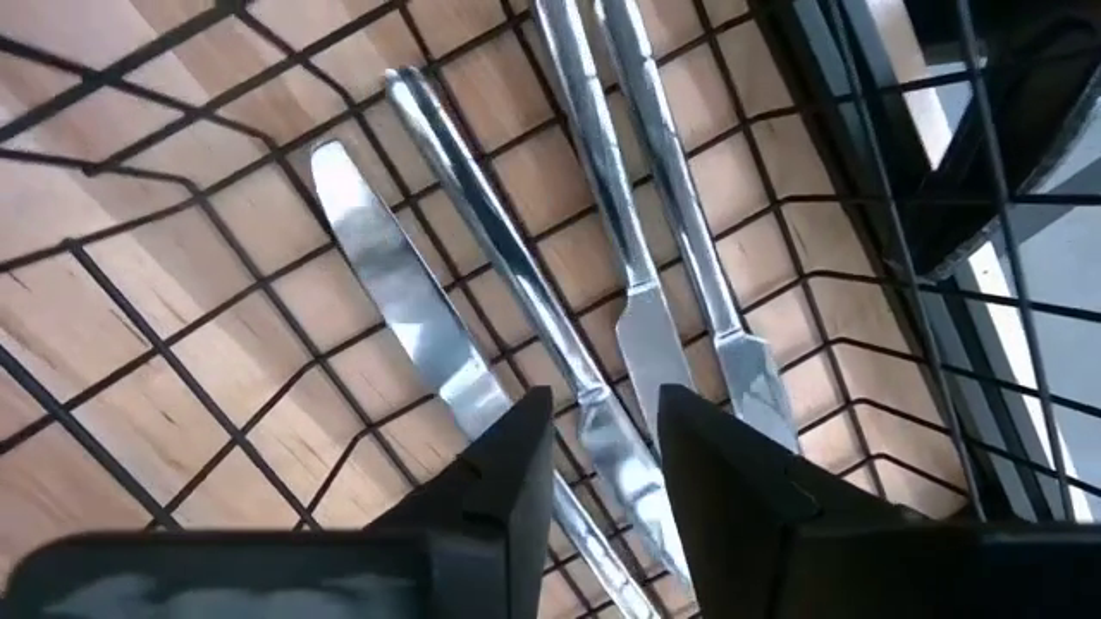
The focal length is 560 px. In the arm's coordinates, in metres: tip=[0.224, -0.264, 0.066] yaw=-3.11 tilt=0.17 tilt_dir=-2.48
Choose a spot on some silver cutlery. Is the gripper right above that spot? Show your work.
Silver cutlery: pixel (499, 258)
Where the gripper would land: (563, 312)
Offset right in the picture ≈ -0.019 m
Offset up in the picture ≈ 0.018 m
Picture right, in the arm's axes = (cos(yaw), sin(yaw)) = (cos(-3.11), sin(-3.11)) = (-1.000, -0.032)
Picture up, in the arm's axes = (-sin(yaw), cos(yaw)) = (0.032, -1.000)
Move = offset right × picture right + offset up × picture up = -0.019 × (-1.000, -0.032) + 0.018 × (0.032, -1.000) = (0.020, -0.017) m
Target = tip + move = (0.224, -0.264) + (0.020, -0.017) = (0.244, -0.281) m
Length of the move = √(0.020² + (-0.017)²) = 0.026 m
Lined up (within 0.02 m)? 0.026 ≥ 0.02, so no
